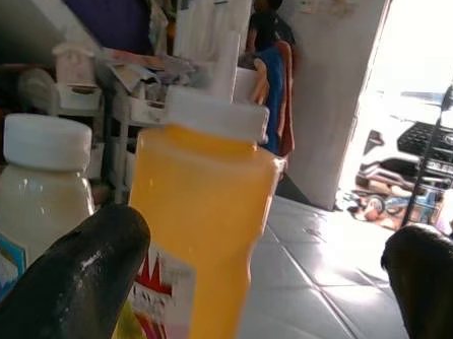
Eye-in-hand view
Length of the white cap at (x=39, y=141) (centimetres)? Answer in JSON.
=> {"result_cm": 3.9}
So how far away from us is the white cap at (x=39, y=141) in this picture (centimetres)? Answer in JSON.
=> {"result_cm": 19.4}
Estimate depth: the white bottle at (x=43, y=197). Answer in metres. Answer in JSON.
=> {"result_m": 0.195}
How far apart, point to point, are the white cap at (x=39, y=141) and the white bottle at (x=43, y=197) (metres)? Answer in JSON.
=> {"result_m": 0.026}
